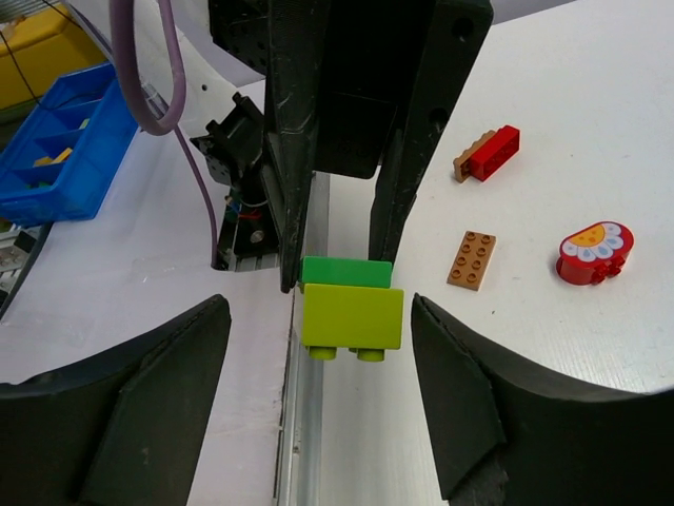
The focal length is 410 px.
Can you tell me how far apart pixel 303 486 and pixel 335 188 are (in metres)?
0.361

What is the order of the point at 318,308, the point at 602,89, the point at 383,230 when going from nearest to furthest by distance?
the point at 318,308 < the point at 383,230 < the point at 602,89

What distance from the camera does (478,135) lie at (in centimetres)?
53.1

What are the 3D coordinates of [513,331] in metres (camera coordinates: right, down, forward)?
(0.165, 0.068, 0.386)

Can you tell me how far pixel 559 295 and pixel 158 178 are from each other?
0.640 m

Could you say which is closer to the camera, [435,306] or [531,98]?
[435,306]

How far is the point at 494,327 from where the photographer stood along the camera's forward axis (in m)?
0.393

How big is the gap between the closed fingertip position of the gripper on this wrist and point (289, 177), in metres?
0.053

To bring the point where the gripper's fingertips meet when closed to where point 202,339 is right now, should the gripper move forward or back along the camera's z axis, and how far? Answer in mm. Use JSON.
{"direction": "back", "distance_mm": 29}

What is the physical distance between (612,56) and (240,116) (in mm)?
482

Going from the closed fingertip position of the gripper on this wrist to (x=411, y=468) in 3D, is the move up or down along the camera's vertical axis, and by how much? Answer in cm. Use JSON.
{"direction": "down", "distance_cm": 16.3}

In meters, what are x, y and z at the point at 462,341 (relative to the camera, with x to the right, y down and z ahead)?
(0.031, 0.020, 0.101)

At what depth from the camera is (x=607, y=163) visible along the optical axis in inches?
17.67

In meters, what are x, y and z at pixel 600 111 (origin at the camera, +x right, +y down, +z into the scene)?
(0.316, -0.177, 0.489)

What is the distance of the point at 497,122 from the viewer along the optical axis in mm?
532

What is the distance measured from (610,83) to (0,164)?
0.996m

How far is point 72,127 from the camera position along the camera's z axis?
0.855m

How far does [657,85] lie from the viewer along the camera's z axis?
0.482 metres

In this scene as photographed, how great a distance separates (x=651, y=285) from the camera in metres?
0.368

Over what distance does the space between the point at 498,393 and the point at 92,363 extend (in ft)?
0.265

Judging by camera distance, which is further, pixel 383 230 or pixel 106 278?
pixel 106 278

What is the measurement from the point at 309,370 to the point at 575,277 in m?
0.276

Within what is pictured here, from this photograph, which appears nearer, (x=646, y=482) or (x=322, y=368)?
(x=646, y=482)

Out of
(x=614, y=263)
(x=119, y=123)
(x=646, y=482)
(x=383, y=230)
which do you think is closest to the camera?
(x=646, y=482)

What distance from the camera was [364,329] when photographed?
130 mm

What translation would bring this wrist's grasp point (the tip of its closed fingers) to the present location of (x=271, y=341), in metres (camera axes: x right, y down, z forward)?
(-0.068, 0.075, 0.316)

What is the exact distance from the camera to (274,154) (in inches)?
7.50
